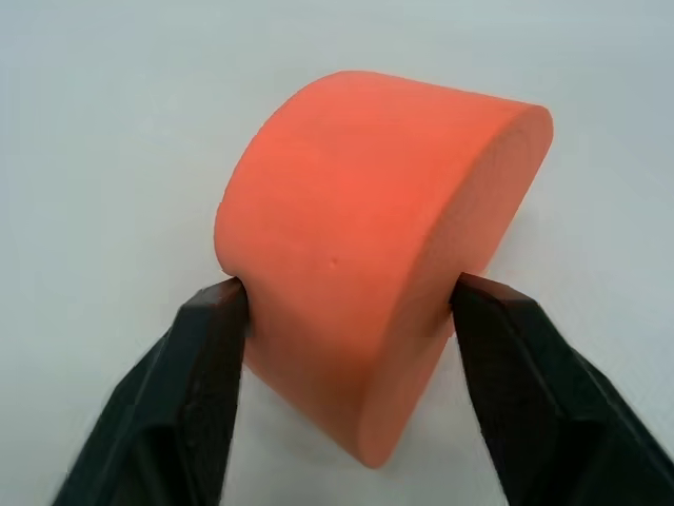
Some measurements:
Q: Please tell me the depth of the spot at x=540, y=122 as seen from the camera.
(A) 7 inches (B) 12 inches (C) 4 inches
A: C
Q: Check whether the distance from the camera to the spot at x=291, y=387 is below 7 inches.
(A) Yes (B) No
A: A
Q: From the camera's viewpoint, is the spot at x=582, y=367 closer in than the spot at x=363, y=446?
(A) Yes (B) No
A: A
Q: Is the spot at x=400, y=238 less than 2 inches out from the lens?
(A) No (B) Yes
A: A
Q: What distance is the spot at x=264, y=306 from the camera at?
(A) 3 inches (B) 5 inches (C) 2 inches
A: A
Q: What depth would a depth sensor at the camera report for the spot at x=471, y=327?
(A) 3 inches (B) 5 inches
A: A
